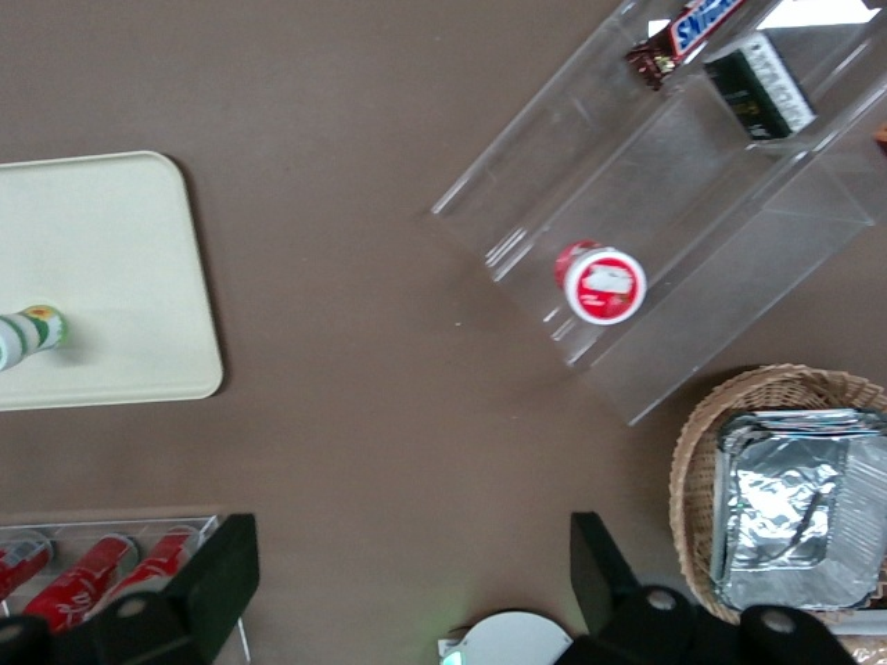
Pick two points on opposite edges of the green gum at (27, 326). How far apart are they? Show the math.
Physical span ≈ 4.8 cm
Edge pixels: (23, 310), (35, 354)
Apparent span = √((35 - 23)² + (354 - 310)²) = 46 px
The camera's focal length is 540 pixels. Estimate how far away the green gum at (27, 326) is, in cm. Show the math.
Distance = focal length · physical span / apparent span = 540 · 4.8 / 46 = 56.3 cm
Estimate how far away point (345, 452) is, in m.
0.619
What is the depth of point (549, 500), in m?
0.625
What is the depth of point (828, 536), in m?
0.558
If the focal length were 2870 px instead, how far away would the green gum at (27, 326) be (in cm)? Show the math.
Distance = focal length · physical span / apparent span = 2870 · 4.8 / 46 = 299.5 cm
